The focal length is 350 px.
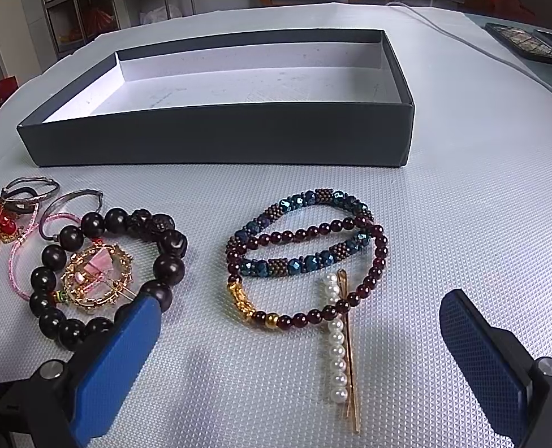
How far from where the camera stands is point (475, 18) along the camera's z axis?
0.48 metres

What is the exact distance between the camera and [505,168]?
182 mm

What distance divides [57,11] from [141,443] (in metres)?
2.86

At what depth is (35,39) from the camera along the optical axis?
1797mm

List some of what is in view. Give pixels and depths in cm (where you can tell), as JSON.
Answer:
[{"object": "garnet bracelet", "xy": [301, 315]}, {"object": "blue beaded bracelet", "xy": [301, 265]}, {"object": "black-bead bracelet", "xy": [103, 275]}, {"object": "dark tray", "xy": [216, 146], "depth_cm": 20.2}, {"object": "pearl hairpin", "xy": [337, 338], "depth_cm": 12.1}, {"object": "worktop", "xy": [498, 225], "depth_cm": 15.2}]

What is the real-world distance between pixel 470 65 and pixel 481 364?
34.6 centimetres

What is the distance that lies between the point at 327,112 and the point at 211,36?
0.21 meters

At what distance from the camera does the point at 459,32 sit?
40.2 cm

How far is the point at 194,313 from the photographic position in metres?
0.14

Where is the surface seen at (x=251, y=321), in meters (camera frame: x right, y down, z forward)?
(-0.010, 0.039, 0.134)

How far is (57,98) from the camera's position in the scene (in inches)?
10.17

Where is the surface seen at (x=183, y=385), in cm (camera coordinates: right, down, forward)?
(-3.5, 6.0, 11.7)

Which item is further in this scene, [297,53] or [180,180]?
[297,53]

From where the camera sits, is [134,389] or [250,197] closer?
[134,389]

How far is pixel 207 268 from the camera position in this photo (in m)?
0.16

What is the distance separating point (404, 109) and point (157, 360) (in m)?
0.17

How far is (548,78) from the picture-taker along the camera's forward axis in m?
0.28
